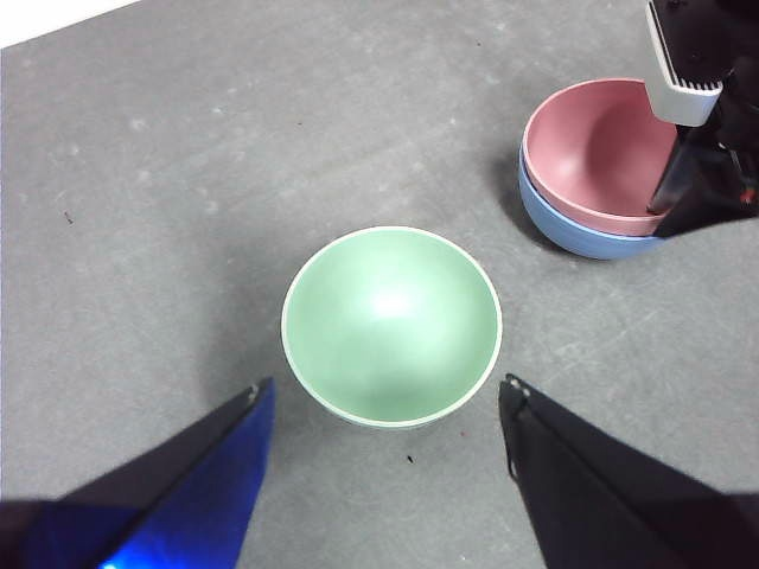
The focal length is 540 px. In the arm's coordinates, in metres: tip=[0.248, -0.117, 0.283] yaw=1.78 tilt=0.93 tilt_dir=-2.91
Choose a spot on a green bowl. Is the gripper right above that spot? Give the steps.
Green bowl: pixel (391, 313)
Going straight down, the gripper lands at: (404, 546)
Offset right in the image ≈ -0.005 m
Offset up in the image ≈ 0.169 m
Image right, in the arm's axes = (cos(yaw), sin(yaw)) = (cos(1.78), sin(1.78)) = (-0.208, 0.978)
Image up, in the arm's axes = (-sin(yaw), cos(yaw)) = (-0.978, -0.208)
Move = offset right · image right + offset up · image up = -0.005 · (-0.208, 0.978) + 0.169 · (-0.978, -0.208) = (-0.164, -0.040) m
Goal = tip + move = (0.248, -0.117) + (-0.164, -0.040) = (0.084, -0.157) m
Length of the move = √((-0.164)² + (-0.040)²) = 0.169 m
Lined up (within 0.02 m)? 0.169 ≥ 0.02, so no
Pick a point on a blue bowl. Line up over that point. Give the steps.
Blue bowl: pixel (575, 237)
Going straight down, the gripper lands at: (404, 546)
Offset right in the image ≈ 0.139 m
Offset up in the image ≈ 0.207 m
Image right, in the arm's axes = (cos(yaw), sin(yaw)) = (cos(1.78), sin(1.78)) = (-0.208, 0.978)
Image up, in the arm's axes = (-sin(yaw), cos(yaw)) = (-0.978, -0.208)
Move = offset right · image right + offset up · image up = 0.139 · (-0.208, 0.978) + 0.207 · (-0.978, -0.208) = (-0.231, 0.093) m
Goal = tip + move = (0.248, -0.117) + (-0.231, 0.093) = (0.017, -0.024) m
Length of the move = √((-0.231)² + 0.093²) = 0.249 m
Lined up before moving (within 0.02 m)? 0.249 ≥ 0.02, so no
